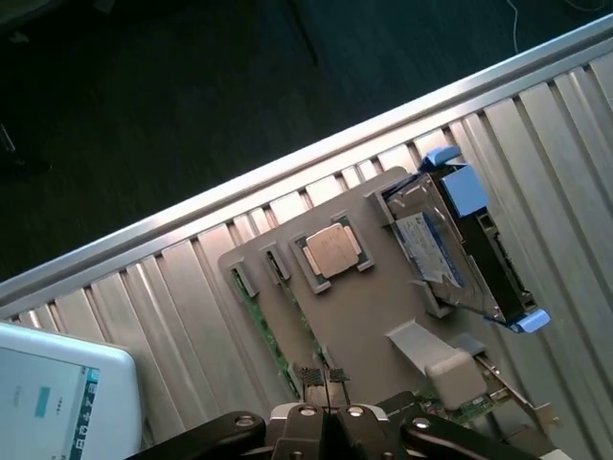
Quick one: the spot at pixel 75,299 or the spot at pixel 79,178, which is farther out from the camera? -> the spot at pixel 79,178
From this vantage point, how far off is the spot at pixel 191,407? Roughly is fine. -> 15 inches
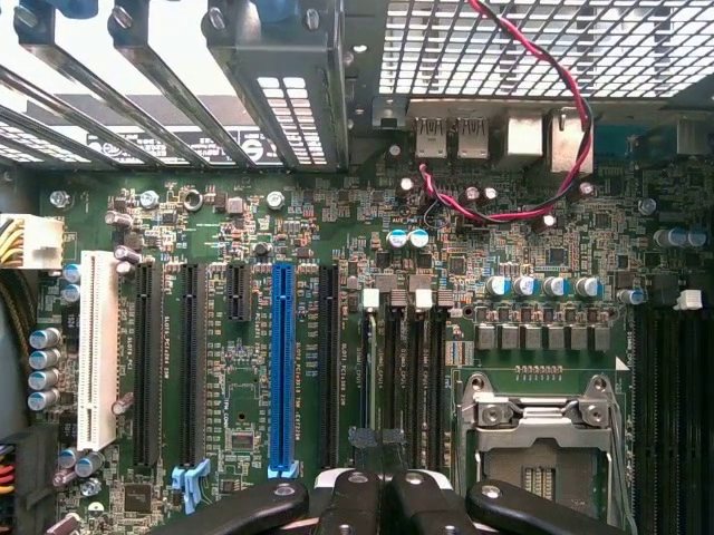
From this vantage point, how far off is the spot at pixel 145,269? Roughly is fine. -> 8 inches
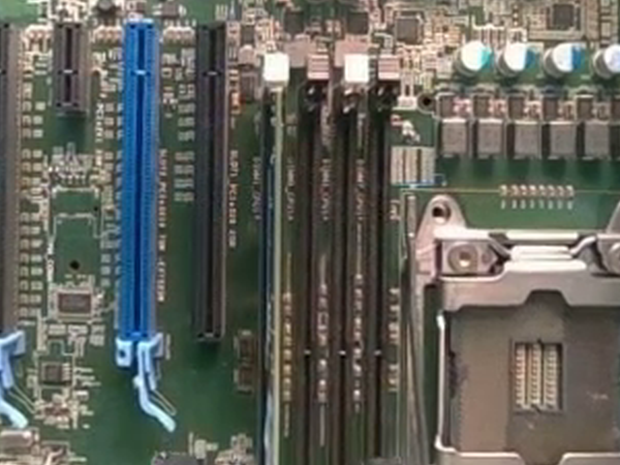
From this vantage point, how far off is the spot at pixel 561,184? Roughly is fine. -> 10 inches
